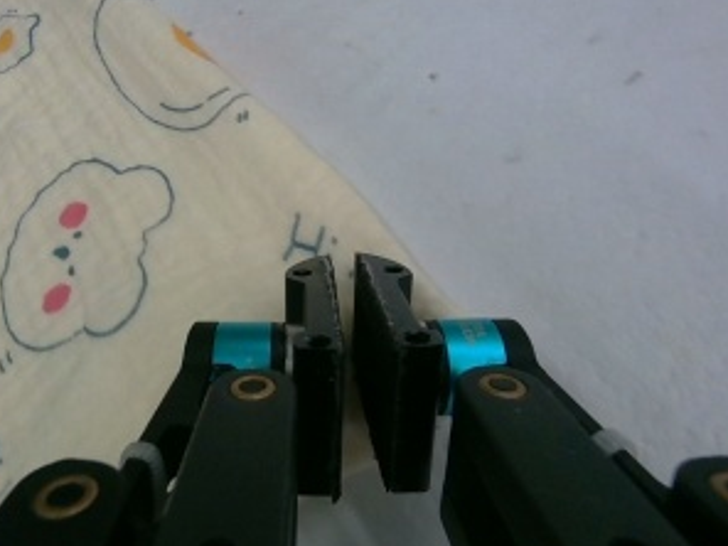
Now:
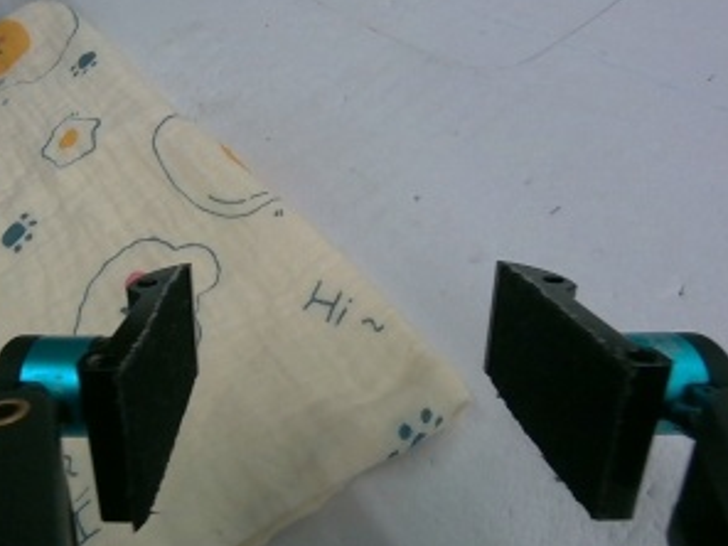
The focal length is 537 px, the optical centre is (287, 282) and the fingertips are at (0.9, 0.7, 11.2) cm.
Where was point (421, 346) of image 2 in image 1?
[428, 291]
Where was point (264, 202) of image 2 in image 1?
[225, 104]
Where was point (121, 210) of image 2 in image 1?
[59, 125]
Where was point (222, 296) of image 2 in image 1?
[175, 233]
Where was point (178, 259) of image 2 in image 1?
[123, 185]
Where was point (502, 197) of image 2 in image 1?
[555, 66]
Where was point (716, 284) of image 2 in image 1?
out of view
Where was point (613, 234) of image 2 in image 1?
[722, 106]
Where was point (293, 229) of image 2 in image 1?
[262, 138]
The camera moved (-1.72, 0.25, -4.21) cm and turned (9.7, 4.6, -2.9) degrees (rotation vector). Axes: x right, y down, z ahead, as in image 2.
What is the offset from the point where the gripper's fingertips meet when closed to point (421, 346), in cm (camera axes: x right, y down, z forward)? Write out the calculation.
Same point in image 1: (428, 291)
Lens distortion: small
Without the rotation = (428, 291) rotated by (-9.7, -4.6, 2.9) degrees = (382, 388)
Shift in y = 388 - 346 = 42 px
Pixels from centre = 388 - 282 = 106 px
Depth = (focal length · move down - pixels from centre · move ahead) / shift = (537 · 0.25 - 106 · (-4.21)) / 42 = (134.25 - (-446.26)) / 42 = 580.51 / 42 = 13.8 cm
Right of the camera = (x - centre x) · depth / focal length = (421 - 287) · 13.8 / 537 = 3.4 cm
Down from the camera = (y - centre y) · depth / focal length = (346 - 282) · 13.8 / 537 = 1.6 cm
Offset = (right, down, depth) - fingertips = (3.4, 1.6, 13.8) - (0.9, 0.7, 11.2) = (2.5, 0.9, 2.6) cm
Between the fingers? no
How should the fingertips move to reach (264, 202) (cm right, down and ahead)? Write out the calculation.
Same point in image 1: (225, 104)
Lens distortion: small
Without the rotation = (225, 104) rotated by (-9.7, -4.6, 2.9) degrees = (191, 195)
Shift in x = 191 - 264 = -73 px
Pixels from centre = 191 - 287 = -96 px
Depth = (focal length · move right - pixels from centre · move ahead) / shift = (537 · (-1.72) - (-96) · (-4.21)) / (-73) = (-923.64 - 404.16) / (-73) = -1327.8 / (-73) = 18.2 cm
Right of the camera = (x - centre x) · depth / focal length = (264 - 287) · 18.2 / 537 = -0.8 cm
Down from the camera = (y - centre y) · depth / focal length = (202 - 282) · 18.2 / 537 = -2.7 cm
Offset = (right, down, depth) - fingertips = (-0.8, -2.7, 18.2) - (0.9, 0.7, 11.2) = (-1.7, -3.4, 7.0) cm
Between the fingers? no
